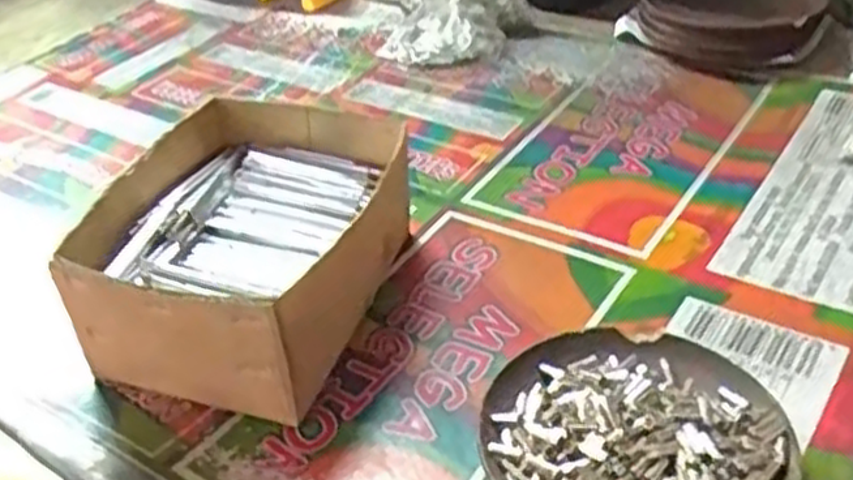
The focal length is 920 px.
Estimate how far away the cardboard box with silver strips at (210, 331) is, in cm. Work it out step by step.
Edges: (49, 262), (396, 260)
Physical span ≈ 16.6 cm
Span in pixels = √((396 − 49)² + (262 − 260)²) = 347 px
Depth = focal length × physical span ÷ span in pixels = 920 × 16.6 ÷ 347 = 44.0 cm
